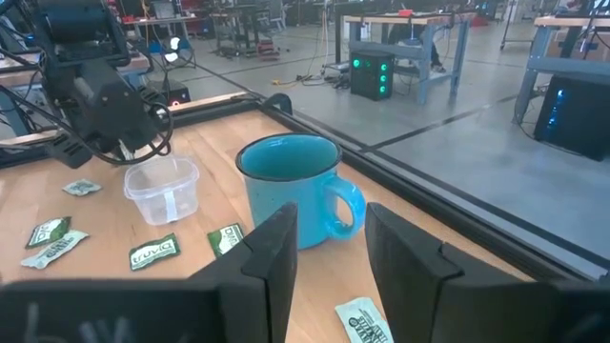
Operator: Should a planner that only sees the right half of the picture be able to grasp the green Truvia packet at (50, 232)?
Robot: no
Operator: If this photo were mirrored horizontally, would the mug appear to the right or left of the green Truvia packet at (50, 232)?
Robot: left
